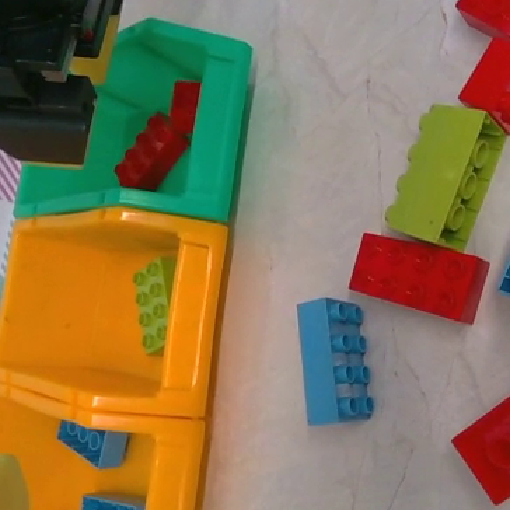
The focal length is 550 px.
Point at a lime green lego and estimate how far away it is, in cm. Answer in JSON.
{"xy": [444, 185], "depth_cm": 25.3}
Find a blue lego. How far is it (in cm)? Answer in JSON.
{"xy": [332, 342], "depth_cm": 28.1}
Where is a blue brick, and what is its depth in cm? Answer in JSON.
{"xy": [101, 447], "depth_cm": 39.2}
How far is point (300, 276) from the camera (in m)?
0.338
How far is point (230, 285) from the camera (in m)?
0.373
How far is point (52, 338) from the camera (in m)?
0.431
